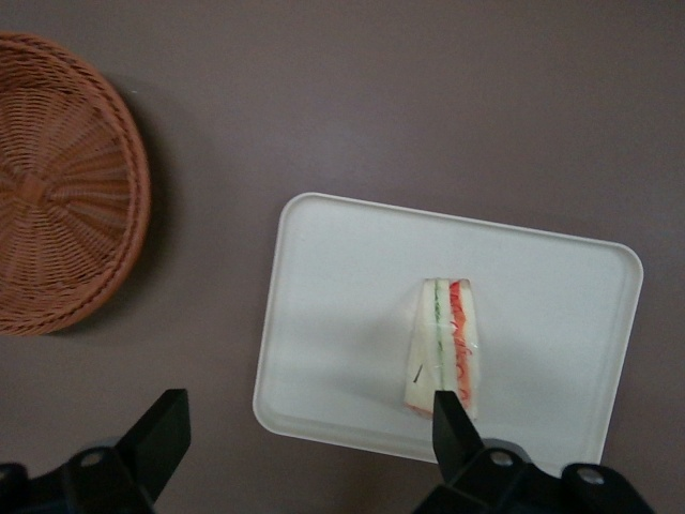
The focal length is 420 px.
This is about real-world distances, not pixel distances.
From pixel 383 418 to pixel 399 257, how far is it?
7.00 inches

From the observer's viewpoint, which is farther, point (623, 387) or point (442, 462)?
point (623, 387)

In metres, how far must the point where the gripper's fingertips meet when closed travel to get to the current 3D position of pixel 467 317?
0.285

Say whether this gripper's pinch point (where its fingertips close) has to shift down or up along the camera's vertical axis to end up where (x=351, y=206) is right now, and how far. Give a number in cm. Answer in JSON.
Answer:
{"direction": "up", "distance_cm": 11.2}

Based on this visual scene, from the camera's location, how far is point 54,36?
44.3 cm

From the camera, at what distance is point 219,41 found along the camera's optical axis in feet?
1.429

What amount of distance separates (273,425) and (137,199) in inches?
10.91

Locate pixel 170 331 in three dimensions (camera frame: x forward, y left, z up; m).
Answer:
(0.462, 0.195, -0.077)

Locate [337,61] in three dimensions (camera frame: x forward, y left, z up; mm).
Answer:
(432, 8, 210)

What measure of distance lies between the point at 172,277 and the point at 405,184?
0.273 meters

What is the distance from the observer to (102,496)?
8.7cm

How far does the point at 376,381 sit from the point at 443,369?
0.304 feet

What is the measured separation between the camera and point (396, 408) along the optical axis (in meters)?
0.455

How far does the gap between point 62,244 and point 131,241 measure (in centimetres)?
10.8

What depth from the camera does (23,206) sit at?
445 millimetres

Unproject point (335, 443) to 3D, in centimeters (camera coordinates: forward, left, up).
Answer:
(46.1, 1.1, -20.2)

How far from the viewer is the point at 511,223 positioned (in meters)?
0.435

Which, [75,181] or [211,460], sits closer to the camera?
[75,181]

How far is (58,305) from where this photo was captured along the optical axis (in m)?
0.426

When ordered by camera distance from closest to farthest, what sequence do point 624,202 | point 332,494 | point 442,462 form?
point 442,462, point 624,202, point 332,494

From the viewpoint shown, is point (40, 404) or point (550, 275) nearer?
point (550, 275)

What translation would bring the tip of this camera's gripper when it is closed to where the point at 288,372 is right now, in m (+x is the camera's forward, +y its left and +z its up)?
(0.294, 0.051, -0.068)

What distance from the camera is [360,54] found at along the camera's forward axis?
1.410 feet

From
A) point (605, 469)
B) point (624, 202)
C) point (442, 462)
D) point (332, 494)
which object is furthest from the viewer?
point (332, 494)

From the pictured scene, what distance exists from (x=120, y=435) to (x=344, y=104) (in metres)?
0.448

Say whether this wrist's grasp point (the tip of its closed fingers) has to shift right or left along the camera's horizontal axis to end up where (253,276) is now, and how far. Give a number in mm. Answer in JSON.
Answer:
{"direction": "left", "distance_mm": 89}

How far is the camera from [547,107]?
42.5 cm
